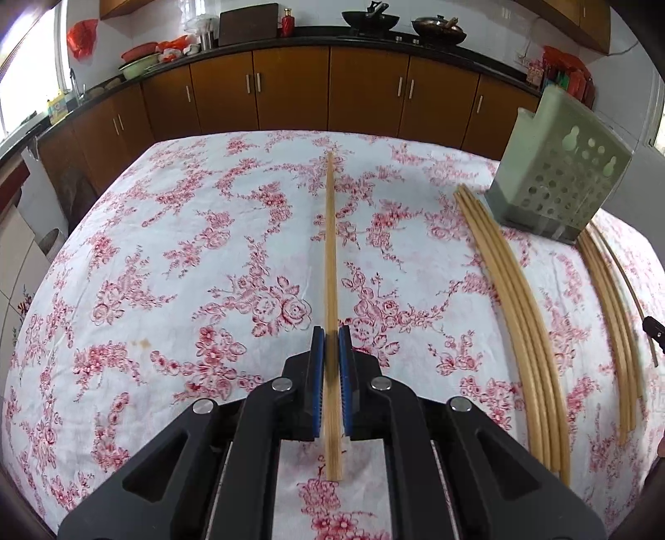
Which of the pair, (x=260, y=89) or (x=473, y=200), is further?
(x=260, y=89)

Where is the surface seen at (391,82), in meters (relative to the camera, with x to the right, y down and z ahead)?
(0.285, -0.899, 0.961)

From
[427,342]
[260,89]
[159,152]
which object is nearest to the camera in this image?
[427,342]

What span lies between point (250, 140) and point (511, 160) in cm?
28.4

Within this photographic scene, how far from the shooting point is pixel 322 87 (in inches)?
40.05

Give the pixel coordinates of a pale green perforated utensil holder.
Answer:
(559, 183)

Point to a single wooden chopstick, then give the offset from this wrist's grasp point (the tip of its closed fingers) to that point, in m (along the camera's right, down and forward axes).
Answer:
[331, 249], offset (0.000, -0.047, 0.029)

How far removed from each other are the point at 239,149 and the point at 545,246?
0.343m

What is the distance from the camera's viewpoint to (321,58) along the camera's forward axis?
2.927 ft

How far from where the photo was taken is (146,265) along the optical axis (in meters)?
0.152

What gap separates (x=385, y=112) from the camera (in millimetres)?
1098

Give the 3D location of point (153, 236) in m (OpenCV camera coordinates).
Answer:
(-0.144, -0.027, 0.170)

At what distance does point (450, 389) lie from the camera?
0.372ft

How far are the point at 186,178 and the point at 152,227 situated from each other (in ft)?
0.246

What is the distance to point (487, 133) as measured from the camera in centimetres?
107.2

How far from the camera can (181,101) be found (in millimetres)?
1026

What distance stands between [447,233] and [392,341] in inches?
4.10

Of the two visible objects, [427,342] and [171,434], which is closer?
[171,434]

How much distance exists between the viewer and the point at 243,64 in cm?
90.4
